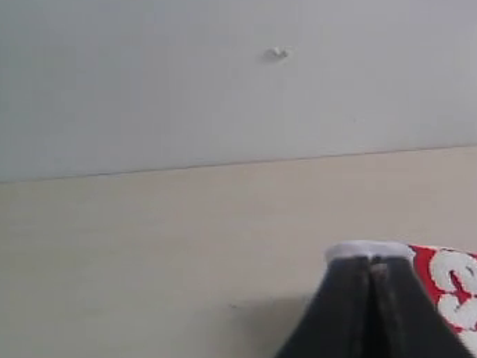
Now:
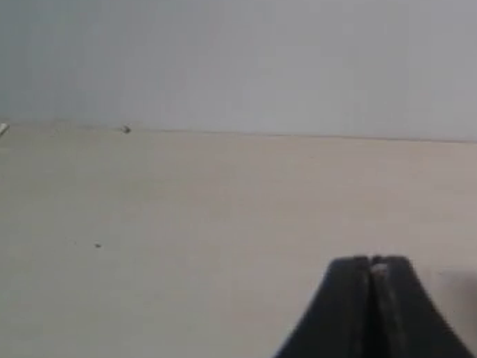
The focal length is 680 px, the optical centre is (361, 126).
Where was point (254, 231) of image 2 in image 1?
[17, 290]
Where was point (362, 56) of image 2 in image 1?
[131, 85]
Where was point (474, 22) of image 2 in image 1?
[246, 44]
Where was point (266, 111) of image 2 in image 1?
[28, 152]
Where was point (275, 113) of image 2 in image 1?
[38, 153]
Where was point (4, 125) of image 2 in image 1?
out of view
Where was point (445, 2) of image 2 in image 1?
[213, 25]
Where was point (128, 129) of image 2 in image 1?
out of view
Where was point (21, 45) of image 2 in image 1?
out of view
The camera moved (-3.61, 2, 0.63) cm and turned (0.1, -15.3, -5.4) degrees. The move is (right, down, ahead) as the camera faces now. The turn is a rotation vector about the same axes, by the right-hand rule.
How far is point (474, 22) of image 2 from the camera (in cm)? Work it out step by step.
Match in image 1: (246, 44)
Lens distortion: small
Corrected for the turn = (246, 44) rotated by (-0.1, 15.3, 5.4) degrees = (437, 44)
Shift in x = 437 - 474 = -37 px
Pixels from centre = 437 - 361 = 76 px
Depth = (focal length × move right - pixels from centre × move ahead) / shift = (680 × (-3.61) - 76 × 0.63) / (-37) = (-2454.8 - 47.88) / (-37) = -2502.68 / (-37) = 67.6 cm
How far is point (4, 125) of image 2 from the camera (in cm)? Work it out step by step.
Match in image 1: out of view, so can't triangulate
Estimated depth ≈ 72.6 cm
